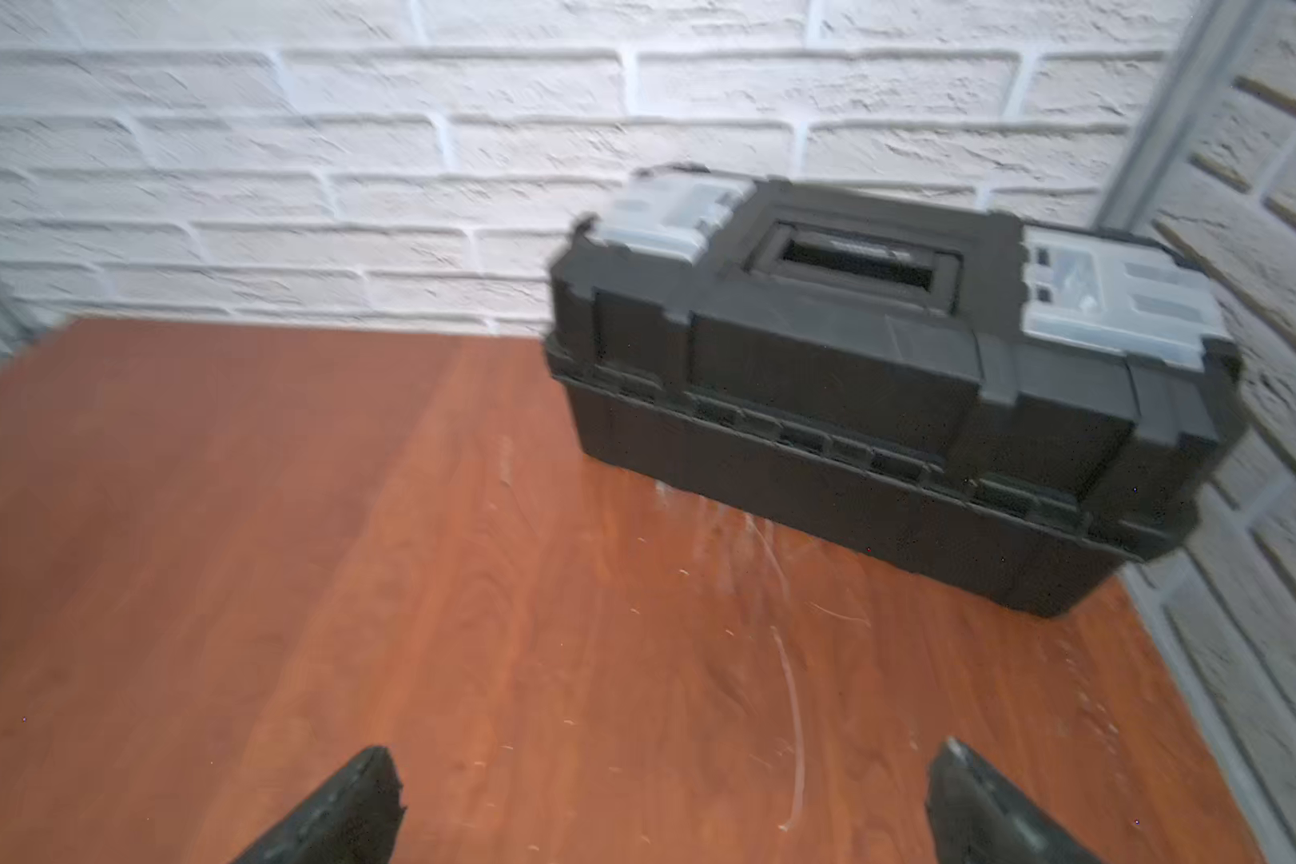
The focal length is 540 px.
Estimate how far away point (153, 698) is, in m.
0.35
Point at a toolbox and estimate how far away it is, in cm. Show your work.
Position in the image: (879, 388)
Endpoints: (568, 237), (1216, 469)
Span in the image = sqrt((1216 - 568)**2 + (469 - 237)**2) = 688 px
Actual span ~ 38.9 cm
Distance = focal length * actual span / span in the image = 540 * 38.9 / 688 = 30.5 cm
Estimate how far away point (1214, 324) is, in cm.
29.5
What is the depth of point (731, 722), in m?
0.34
